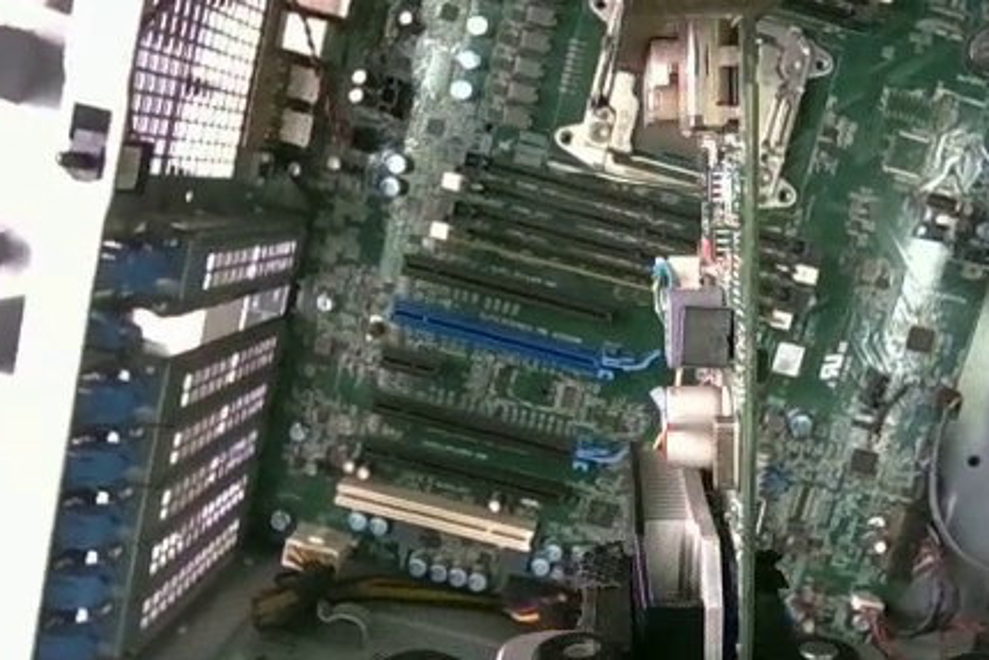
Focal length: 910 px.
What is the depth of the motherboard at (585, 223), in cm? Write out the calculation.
True size ≈ 30.2 cm
Edge pixels: (274, 147), (975, 319)
Apparent size = √((975 - 274)² + (319 - 147)²) = 722 px
Distance from the camera = focal length × true size / apparent size = 910 × 30.2 / 722 = 38.1 cm
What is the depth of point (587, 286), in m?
0.385
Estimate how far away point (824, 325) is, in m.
0.390
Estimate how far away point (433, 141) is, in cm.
37.6
